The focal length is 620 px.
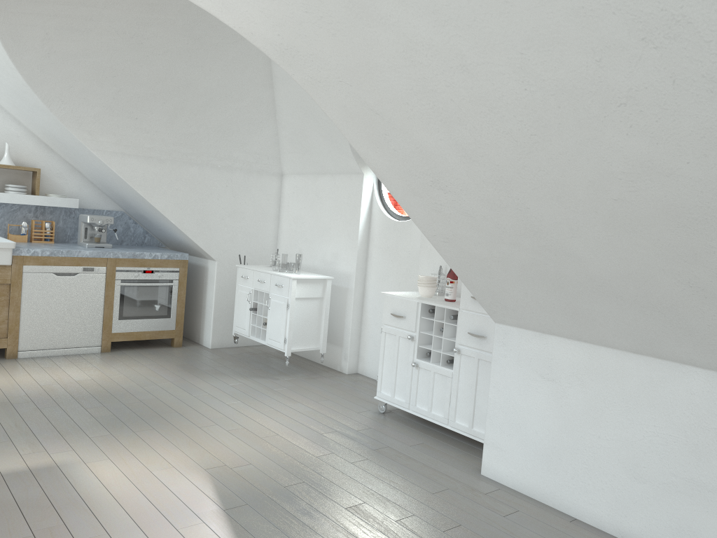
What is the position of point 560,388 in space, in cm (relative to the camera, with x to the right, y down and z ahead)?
(107, 73, 330)

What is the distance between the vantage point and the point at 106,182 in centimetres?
618

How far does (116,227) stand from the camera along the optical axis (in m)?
6.76

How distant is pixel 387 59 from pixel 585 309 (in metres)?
1.53

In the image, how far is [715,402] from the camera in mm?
2713

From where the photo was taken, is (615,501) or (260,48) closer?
(260,48)

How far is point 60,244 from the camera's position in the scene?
611 cm

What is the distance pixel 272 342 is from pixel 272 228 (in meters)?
1.58

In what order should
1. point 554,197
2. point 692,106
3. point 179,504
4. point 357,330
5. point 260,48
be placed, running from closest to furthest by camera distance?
point 692,106, point 554,197, point 260,48, point 179,504, point 357,330

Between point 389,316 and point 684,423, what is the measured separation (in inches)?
87.3

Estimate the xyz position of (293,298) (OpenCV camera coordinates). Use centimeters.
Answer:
(-57, 42, 544)

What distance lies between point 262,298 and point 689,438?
3.92 metres

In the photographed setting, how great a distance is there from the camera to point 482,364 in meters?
3.96

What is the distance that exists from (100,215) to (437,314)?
4127 mm

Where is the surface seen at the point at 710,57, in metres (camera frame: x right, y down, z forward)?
(0.86, -0.47, 1.52)

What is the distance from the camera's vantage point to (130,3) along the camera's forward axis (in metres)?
4.26

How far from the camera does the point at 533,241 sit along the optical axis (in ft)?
8.74

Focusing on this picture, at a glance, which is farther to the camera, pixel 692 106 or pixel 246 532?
pixel 246 532

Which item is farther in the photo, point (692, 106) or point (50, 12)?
point (50, 12)

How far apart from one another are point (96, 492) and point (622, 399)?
2616 mm

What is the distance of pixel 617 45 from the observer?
1633 mm

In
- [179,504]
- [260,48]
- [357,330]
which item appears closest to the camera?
[260,48]

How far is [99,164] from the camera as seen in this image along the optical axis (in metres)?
5.71
